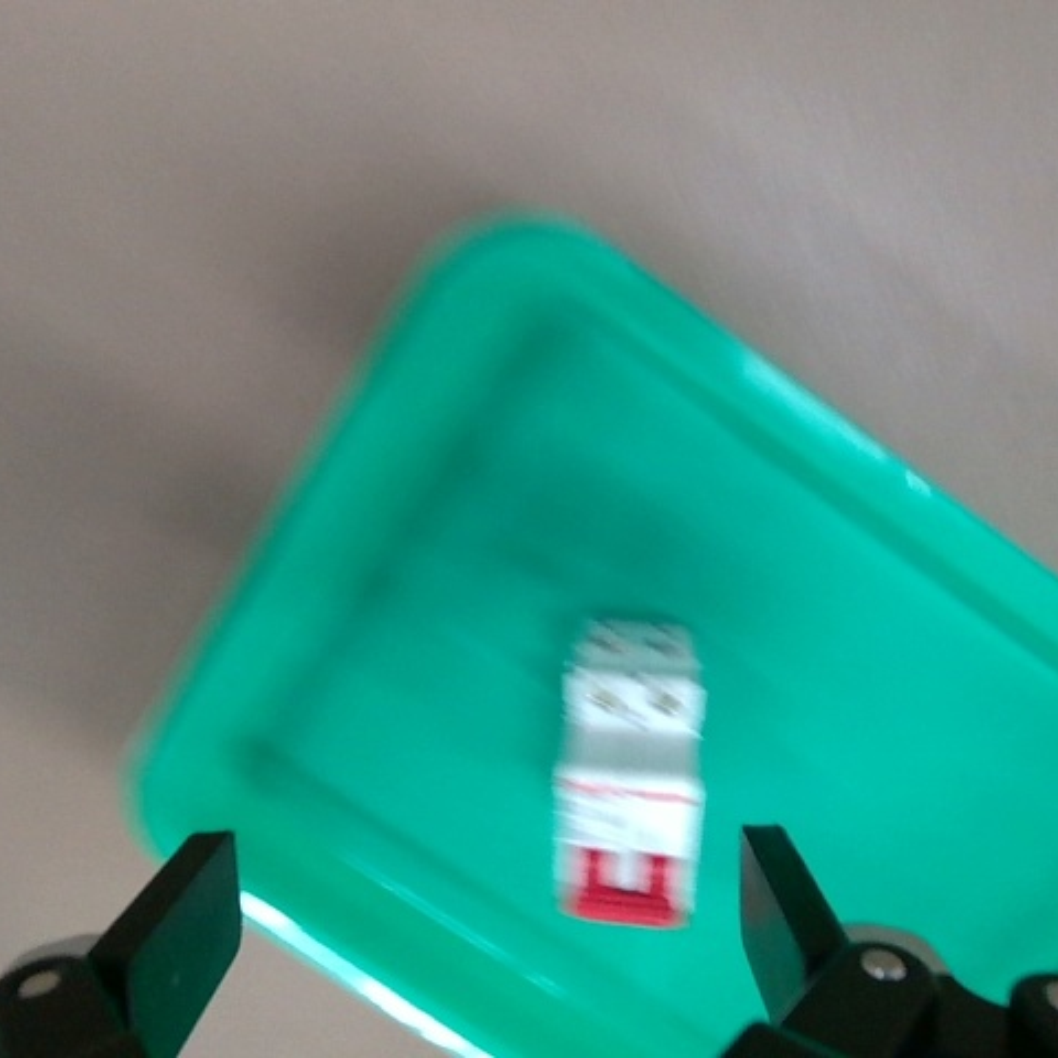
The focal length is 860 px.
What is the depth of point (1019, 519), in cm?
25.7
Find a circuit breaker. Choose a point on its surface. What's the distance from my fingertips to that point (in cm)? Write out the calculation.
Where the fingertips would meet: pixel (489, 843), depth ≈ 16.4 cm
Circuit breaker: pixel (627, 770), depth ≈ 22.9 cm
Forward = object depth − fingertip depth = 22.9 − 16.4 = 6.5 cm
Right of the fingertips ≈ 3.3 cm
Down from the fingertips ≈ 0.4 cm
Distance = √(forward² + right² + down²) = √(6.5² + 3.3² + 0.4²) = 7.3 cm
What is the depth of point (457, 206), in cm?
25.1
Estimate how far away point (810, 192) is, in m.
0.236
